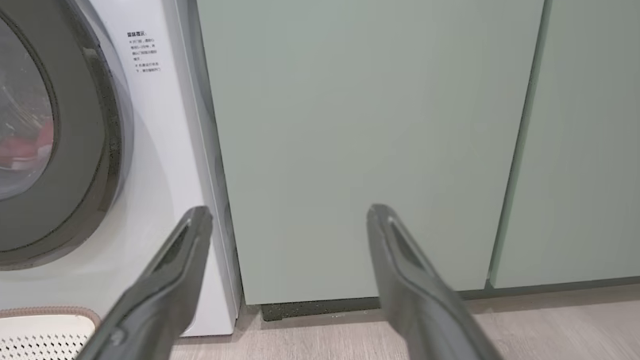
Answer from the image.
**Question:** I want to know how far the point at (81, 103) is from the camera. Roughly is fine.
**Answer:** It's about 452 mm away.

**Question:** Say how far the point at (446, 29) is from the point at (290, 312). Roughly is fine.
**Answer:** About 553 mm.

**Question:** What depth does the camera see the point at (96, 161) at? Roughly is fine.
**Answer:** That's 476 mm.

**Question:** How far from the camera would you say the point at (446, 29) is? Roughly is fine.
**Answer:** The depth is 497 mm.

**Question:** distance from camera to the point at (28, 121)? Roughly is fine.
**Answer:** That's 537 mm.

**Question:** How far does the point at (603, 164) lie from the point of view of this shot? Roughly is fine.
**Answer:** About 608 mm.

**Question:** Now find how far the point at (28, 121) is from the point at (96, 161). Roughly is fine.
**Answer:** That's roughly 169 mm.

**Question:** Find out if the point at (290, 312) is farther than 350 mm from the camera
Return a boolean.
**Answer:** True

